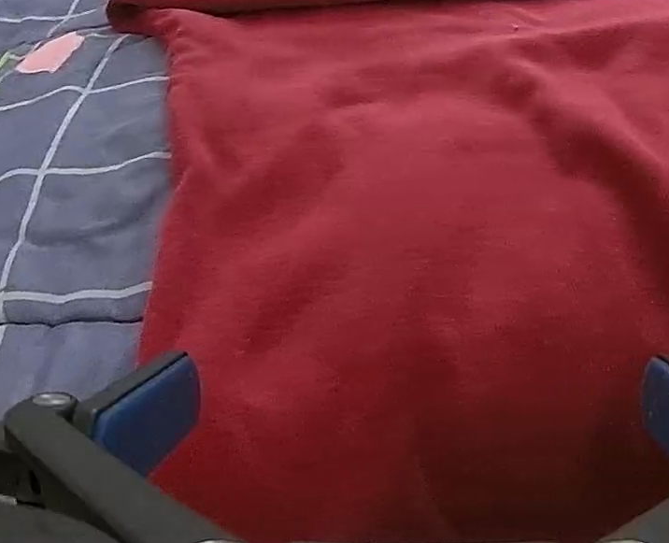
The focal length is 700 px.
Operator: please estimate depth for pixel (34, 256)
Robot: 24.7 centimeters.
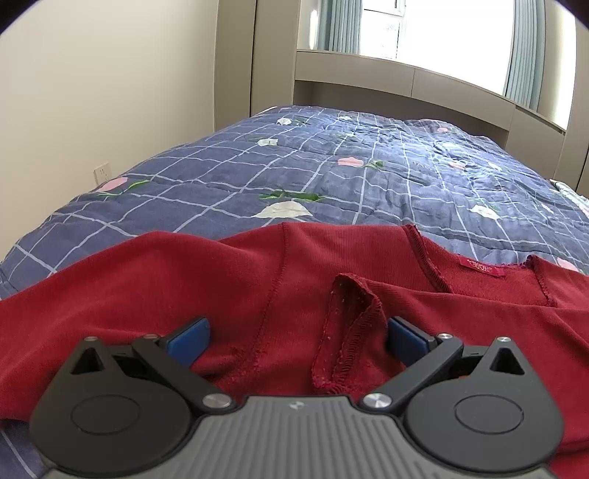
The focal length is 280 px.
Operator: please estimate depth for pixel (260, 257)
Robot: 16.8 centimeters.
